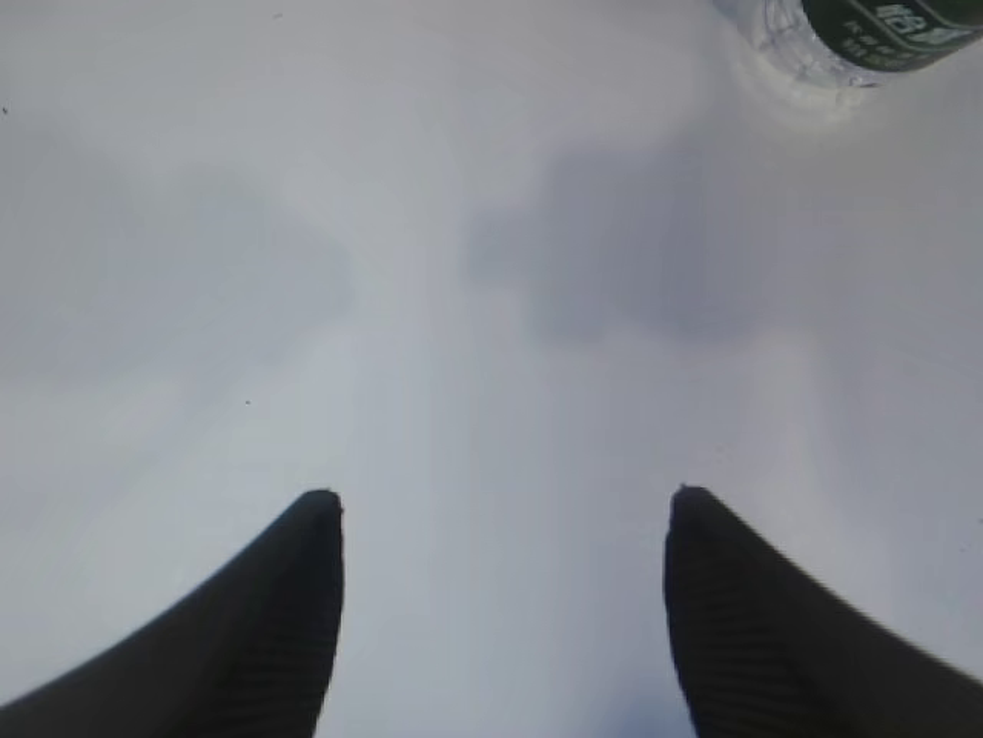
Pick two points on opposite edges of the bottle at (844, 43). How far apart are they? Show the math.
Actual size ≈ 6.5 cm
Opposite edges: (761, 43), (968, 43)
Size in the image = 968 - 761 = 207 px
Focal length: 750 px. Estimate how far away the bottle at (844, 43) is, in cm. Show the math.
Depth = focal length * actual size / size in the image = 750 * 6.5 / 207 = 23.6 cm
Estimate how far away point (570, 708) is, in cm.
26.1
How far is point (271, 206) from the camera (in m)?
0.25
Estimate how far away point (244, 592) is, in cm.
8.6
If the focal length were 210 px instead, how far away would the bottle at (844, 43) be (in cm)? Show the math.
Depth = focal length * actual size / size in the image = 210 * 6.5 / 207 = 6.6 cm
